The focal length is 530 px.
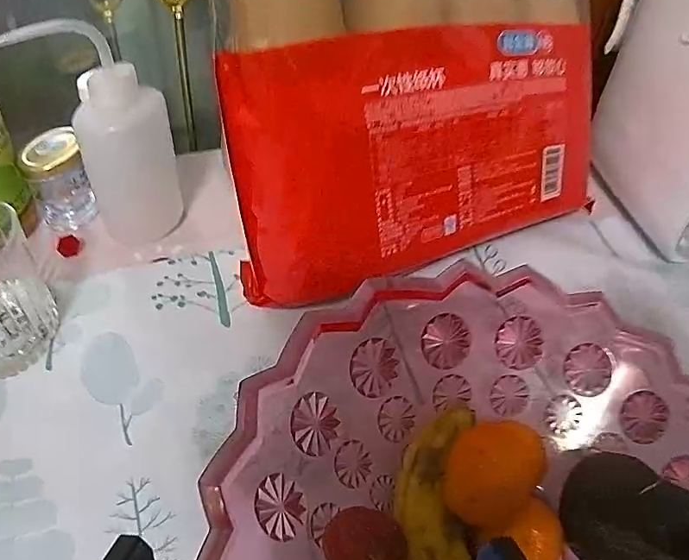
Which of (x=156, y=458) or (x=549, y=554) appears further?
(x=156, y=458)

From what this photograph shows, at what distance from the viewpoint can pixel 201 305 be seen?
0.331 meters

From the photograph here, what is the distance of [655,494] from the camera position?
114 millimetres

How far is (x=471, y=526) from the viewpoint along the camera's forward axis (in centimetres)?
21.7

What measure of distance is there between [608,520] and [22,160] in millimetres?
428

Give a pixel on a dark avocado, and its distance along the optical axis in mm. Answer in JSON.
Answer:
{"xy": [622, 523], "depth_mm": 197}

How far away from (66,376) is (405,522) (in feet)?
0.712

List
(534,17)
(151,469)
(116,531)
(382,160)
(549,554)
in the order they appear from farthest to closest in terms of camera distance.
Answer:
(534,17), (382,160), (151,469), (116,531), (549,554)

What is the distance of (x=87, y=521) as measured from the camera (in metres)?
0.231

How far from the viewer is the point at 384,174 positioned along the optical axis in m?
0.292

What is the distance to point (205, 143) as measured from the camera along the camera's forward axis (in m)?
0.465

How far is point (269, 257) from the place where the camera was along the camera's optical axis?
0.300m

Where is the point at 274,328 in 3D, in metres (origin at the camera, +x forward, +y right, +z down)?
(0.323, -0.043, 0.029)

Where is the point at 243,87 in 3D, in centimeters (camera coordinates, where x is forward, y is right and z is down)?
(24.7, -4.7, -9.7)

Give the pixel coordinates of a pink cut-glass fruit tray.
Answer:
[484, 340]

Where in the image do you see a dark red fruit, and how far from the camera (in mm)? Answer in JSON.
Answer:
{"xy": [363, 544], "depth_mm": 200}

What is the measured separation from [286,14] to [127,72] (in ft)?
0.379

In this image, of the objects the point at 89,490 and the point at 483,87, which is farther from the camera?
the point at 483,87

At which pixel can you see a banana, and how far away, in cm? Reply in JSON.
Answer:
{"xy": [423, 504], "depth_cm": 22.0}

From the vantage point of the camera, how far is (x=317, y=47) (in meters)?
0.244

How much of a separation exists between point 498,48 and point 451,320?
17.2 cm
